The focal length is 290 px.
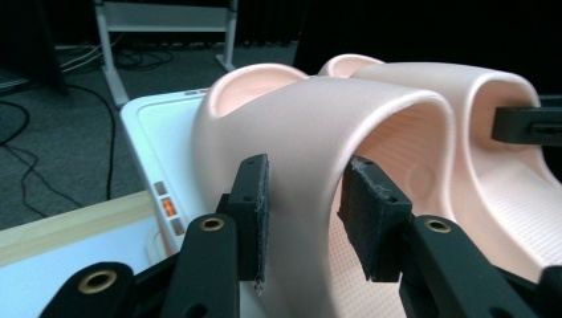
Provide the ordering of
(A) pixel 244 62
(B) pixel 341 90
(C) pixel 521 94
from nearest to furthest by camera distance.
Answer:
(B) pixel 341 90, (C) pixel 521 94, (A) pixel 244 62

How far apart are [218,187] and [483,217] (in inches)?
5.36

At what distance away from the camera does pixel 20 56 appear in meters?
1.224

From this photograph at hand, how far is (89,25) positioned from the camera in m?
1.722

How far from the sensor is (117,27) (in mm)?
1574

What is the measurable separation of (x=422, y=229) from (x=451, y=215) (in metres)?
0.086

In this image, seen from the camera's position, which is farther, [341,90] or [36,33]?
[36,33]

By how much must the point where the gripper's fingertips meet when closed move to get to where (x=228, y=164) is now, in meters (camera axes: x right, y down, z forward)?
(-0.033, -0.004, 0.014)

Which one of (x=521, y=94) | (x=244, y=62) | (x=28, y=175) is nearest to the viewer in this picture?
(x=521, y=94)

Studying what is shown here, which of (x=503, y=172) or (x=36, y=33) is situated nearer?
(x=503, y=172)

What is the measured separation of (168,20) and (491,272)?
77.94 inches

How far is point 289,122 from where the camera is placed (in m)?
0.103

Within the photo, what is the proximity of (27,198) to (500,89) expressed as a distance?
1367 millimetres

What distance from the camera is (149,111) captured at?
0.653ft

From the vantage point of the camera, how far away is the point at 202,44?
219.8 centimetres

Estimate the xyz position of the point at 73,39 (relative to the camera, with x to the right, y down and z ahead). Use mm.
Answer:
(-1254, -727, 1732)

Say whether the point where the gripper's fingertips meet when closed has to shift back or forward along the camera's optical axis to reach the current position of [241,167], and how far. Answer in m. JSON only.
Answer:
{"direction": "back", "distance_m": 0.022}

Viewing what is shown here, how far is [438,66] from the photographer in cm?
16.9

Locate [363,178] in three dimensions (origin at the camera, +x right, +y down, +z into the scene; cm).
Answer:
(2.5, 0.6, 8.5)

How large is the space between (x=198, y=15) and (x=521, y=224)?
6.479 feet

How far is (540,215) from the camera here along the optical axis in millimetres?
159

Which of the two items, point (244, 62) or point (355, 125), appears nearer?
point (355, 125)

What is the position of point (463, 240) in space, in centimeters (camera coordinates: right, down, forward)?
(4.0, 1.8, 6.2)

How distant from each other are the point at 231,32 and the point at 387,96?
201.6 cm

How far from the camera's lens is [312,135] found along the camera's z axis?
0.092 metres

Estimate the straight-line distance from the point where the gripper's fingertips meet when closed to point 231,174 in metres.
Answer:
0.033

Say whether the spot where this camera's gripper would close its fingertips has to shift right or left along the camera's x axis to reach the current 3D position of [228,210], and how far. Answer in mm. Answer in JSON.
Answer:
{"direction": "left", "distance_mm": 24}
